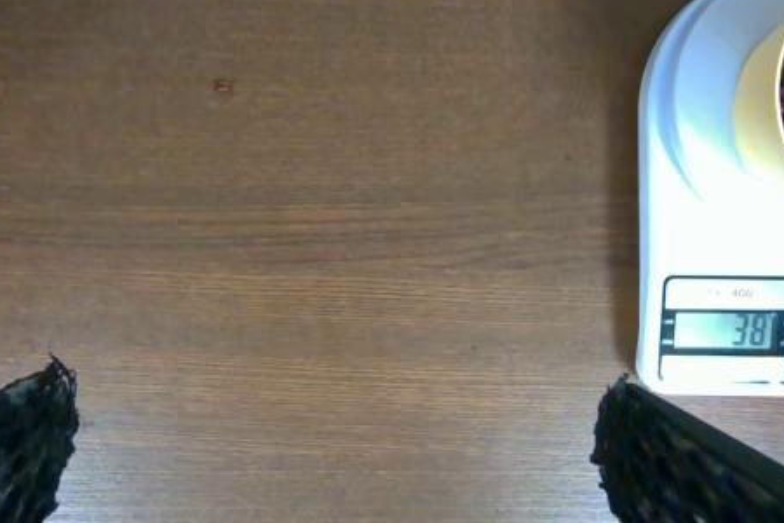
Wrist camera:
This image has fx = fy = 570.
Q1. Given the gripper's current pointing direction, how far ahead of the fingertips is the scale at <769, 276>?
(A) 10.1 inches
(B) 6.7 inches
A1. B

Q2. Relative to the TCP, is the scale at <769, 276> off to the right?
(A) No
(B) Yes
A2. B

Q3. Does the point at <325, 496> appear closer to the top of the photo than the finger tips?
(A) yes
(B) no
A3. B

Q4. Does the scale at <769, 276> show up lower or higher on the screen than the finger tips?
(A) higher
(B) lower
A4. A

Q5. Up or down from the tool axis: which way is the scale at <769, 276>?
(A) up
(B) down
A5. B

